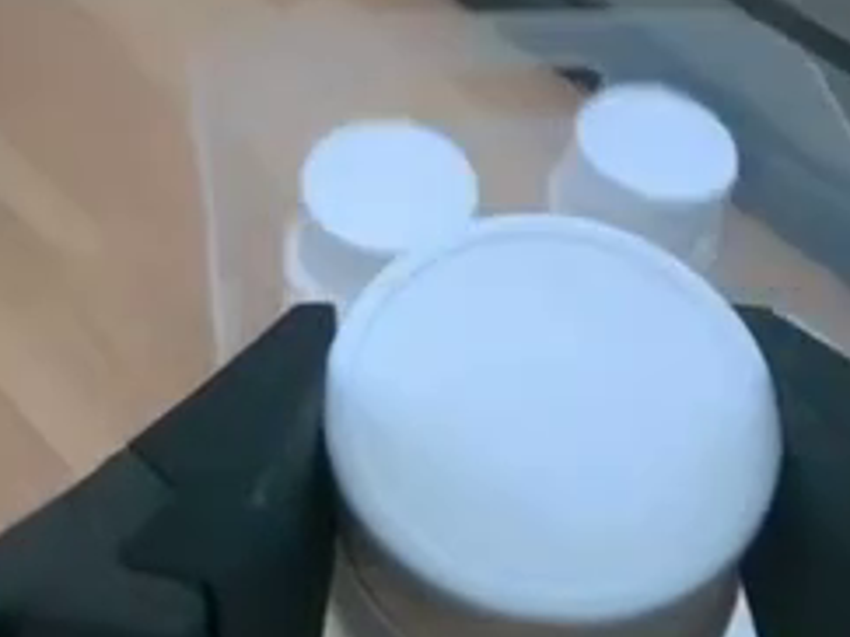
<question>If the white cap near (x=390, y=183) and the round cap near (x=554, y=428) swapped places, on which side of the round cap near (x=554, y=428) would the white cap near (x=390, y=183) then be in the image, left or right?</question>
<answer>right</answer>
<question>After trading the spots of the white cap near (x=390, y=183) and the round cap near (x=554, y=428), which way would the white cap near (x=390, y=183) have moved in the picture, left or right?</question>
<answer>right</answer>
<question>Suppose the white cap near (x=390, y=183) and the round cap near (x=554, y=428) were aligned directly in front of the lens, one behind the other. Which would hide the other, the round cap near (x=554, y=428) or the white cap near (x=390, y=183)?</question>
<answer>the round cap</answer>
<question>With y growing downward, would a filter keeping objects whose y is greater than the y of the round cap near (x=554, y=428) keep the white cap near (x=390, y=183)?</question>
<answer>no</answer>
